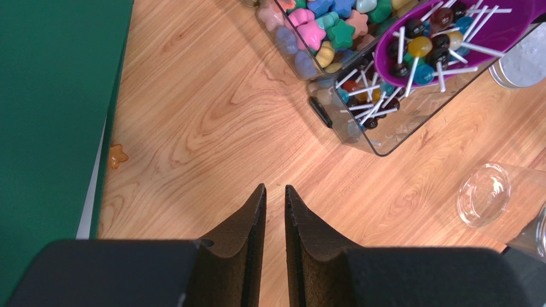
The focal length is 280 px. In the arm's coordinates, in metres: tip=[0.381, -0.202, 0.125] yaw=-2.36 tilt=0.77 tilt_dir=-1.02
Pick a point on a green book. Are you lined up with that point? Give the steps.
Green book: pixel (51, 96)
Spot straight below the gripper: (250, 160)
Error right in the image ≈ -0.140 m
Error up in the image ≈ 0.053 m
Image right, in the arm's axes = (cos(yaw), sin(yaw)) = (cos(-2.36), sin(-2.36)) = (-0.710, -0.704)
Image up, in the arm's axes = (-sin(yaw), cos(yaw)) = (0.704, -0.710)
Move = error right · image right + error up · image up = -0.140 · (-0.710, -0.704) + 0.053 · (0.704, -0.710) = (0.137, 0.061) m
New position = tip + move = (0.381, -0.202) + (0.137, 0.061) = (0.518, -0.141) m
Distance to move = √(0.137² + 0.061²) = 0.150 m
Lined up (within 0.02 m)? 0.150 ≥ 0.02, so no
